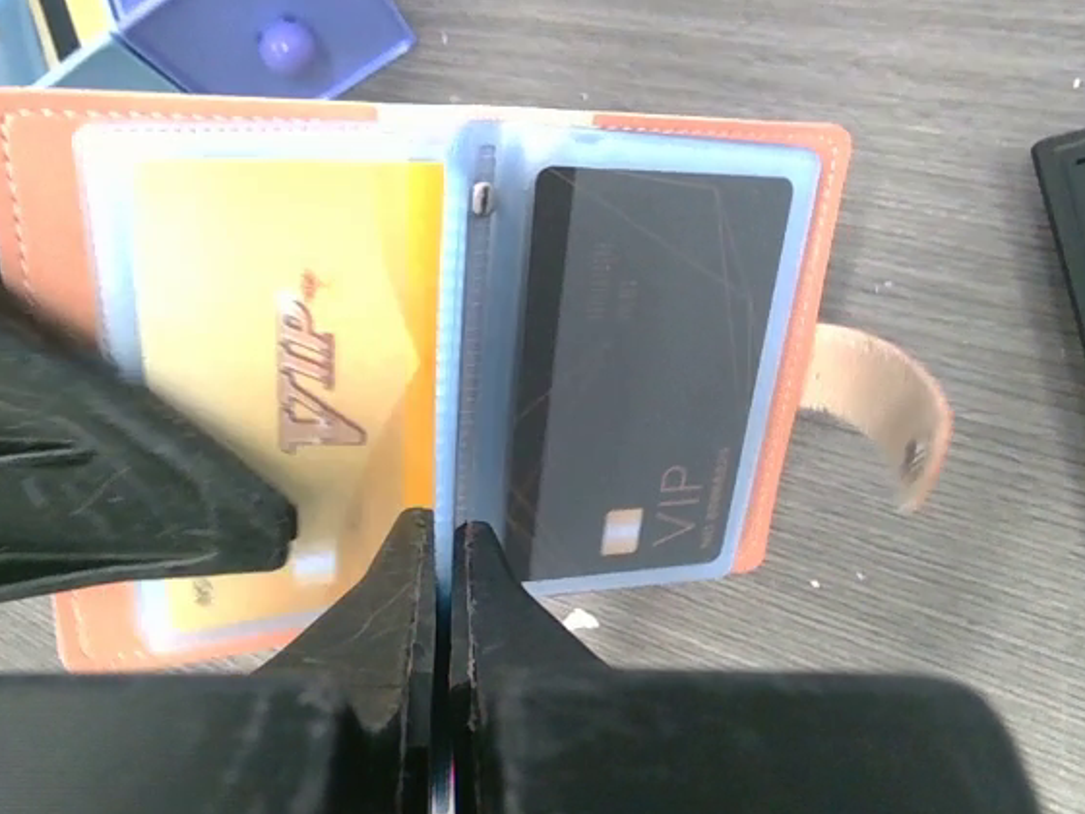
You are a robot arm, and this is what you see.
Straight-line distance, the yellow card @ (285, 247) to the dark card @ (655, 247)?
A) 3.0 cm B) 6.3 cm

B) 6.3 cm

Need to know how long the dark card @ (655, 247) is before moving on.
A) 7.5 cm B) 4.1 cm C) 13.7 cm

A) 7.5 cm

What's the depth to the dark card @ (655, 247)?
A) 20.6 cm B) 14.7 cm

B) 14.7 cm

